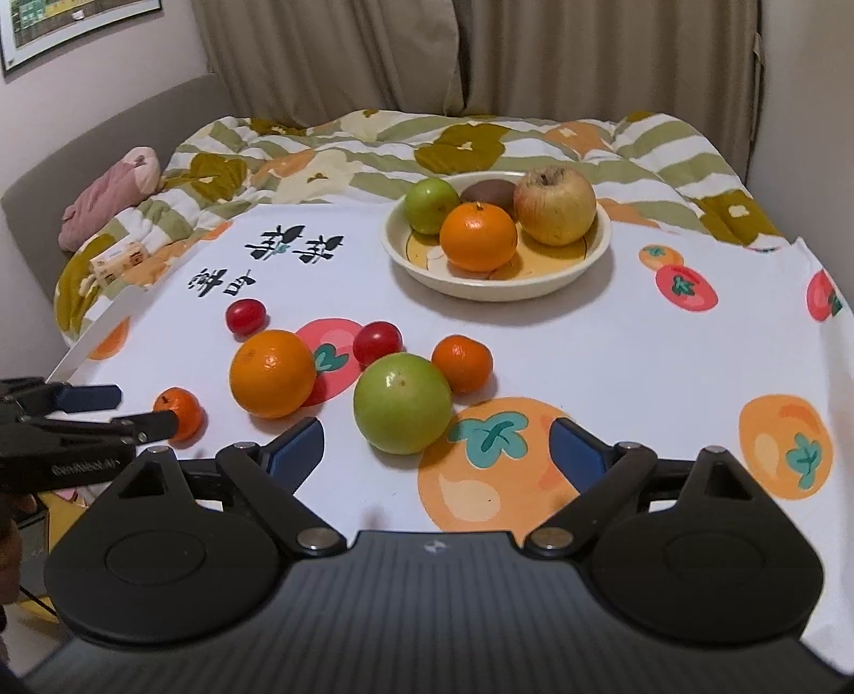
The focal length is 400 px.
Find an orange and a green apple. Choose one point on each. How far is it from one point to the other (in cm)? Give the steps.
Orange: pixel (271, 374), depth: about 22.1 cm
Green apple: pixel (401, 396), depth: about 19.4 cm
Difference in the image plane: about 8.0 cm
Depth difference = 22.1 - 19.4 = 2.7 cm
Total distance = sqrt(difference in the image plane^2 + depth difference^2) = sqrt(8.0^2 + 2.7^2) = 8.4 cm
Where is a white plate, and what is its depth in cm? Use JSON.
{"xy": [395, 235], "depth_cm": 34.6}
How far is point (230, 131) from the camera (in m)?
1.187
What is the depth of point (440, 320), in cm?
29.3
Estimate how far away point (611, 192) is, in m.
0.726
